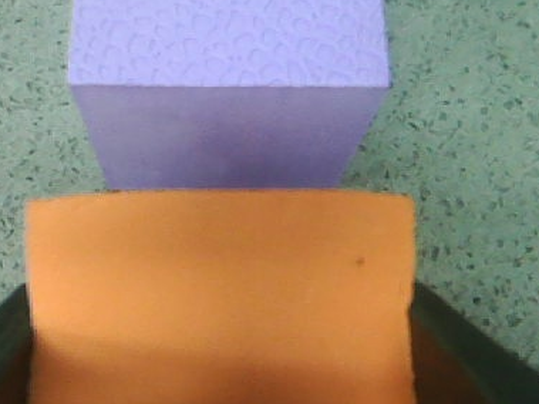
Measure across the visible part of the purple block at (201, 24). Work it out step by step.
Physical size: about 5.9 cm
Edges: (71, 24), (383, 24)
Apparent size = 383 - 71 = 312 px
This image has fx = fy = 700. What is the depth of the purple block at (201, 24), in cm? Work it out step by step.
Depth = focal length * physical size / apparent size = 700 * 5.9 / 312 = 13.2 cm
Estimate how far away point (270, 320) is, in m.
0.099
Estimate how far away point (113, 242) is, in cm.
9.9
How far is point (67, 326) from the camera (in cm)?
9.8
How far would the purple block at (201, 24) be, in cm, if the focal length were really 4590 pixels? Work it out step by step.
Depth = focal length * physical size / apparent size = 4590 * 5.9 / 312 = 86.8 cm
